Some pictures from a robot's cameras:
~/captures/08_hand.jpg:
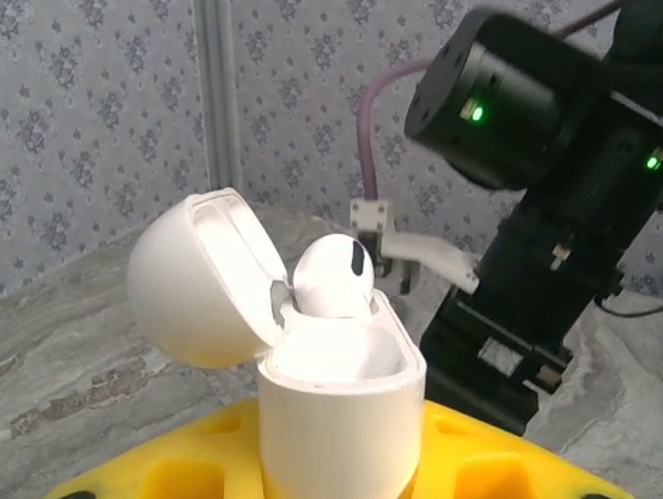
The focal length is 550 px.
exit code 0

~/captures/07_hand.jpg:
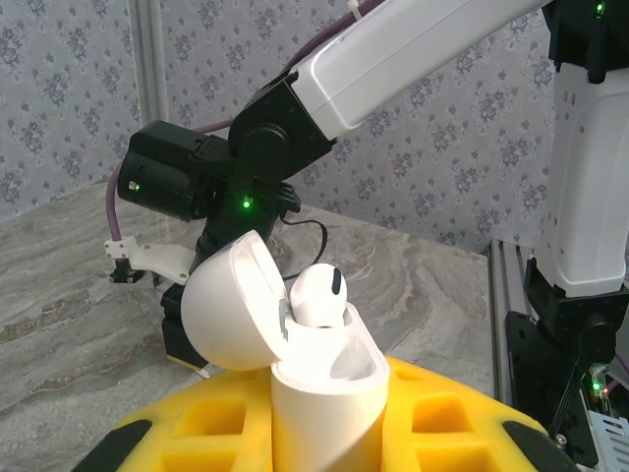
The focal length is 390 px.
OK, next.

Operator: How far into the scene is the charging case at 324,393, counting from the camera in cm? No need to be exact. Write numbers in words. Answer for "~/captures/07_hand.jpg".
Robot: Six centimetres
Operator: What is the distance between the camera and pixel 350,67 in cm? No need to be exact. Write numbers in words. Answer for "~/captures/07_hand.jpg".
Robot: Twenty-five centimetres
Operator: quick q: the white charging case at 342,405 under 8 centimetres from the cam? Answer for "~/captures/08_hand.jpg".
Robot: Yes
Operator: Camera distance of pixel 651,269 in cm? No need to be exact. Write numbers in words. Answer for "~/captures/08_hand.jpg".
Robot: Sixty-nine centimetres
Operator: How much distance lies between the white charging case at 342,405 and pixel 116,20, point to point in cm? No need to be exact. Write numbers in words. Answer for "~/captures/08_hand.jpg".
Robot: Seventy-seven centimetres
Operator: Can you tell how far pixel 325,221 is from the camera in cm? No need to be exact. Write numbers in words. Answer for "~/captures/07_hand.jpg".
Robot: Sixty-nine centimetres
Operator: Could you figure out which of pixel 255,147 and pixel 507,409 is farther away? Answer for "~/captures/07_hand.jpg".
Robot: Pixel 255,147
